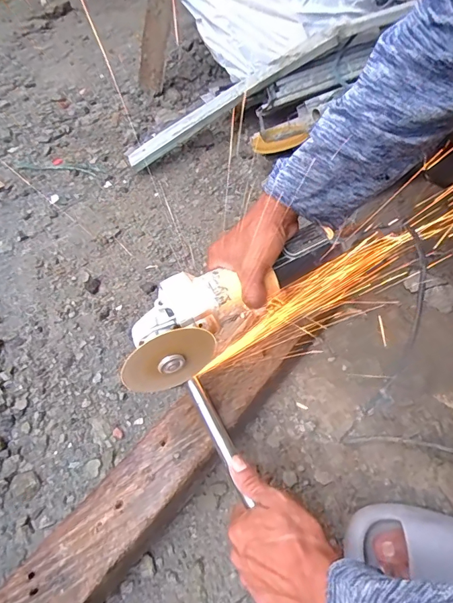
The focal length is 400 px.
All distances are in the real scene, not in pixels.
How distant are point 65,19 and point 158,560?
1773mm

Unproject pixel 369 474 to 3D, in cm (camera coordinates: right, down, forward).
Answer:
(16.8, 20.3, 47.5)

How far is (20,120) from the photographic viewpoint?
3.492 feet

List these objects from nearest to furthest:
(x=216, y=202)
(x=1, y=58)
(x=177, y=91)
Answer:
(x=216, y=202) → (x=177, y=91) → (x=1, y=58)

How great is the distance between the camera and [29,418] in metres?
0.567

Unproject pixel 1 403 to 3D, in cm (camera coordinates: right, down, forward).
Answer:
(-32.2, 14.6, 57.9)

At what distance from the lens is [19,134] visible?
101.7cm

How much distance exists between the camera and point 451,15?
0.325 m

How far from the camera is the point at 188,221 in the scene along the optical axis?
799 mm

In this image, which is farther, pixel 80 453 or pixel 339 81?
pixel 339 81

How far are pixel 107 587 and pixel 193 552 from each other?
99 mm

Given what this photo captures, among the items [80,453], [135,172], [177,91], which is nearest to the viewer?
[80,453]

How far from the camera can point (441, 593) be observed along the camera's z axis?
272 millimetres

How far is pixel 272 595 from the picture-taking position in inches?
14.11

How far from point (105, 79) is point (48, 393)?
0.971 m

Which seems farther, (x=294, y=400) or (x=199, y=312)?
(x=294, y=400)

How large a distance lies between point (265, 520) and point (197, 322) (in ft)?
0.661

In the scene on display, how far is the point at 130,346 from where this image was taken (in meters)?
0.632

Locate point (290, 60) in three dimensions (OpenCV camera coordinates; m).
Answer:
(0.131, -0.496, 0.832)

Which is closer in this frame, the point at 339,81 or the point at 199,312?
the point at 199,312

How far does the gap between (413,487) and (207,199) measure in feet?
2.022

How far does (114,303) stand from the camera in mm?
686
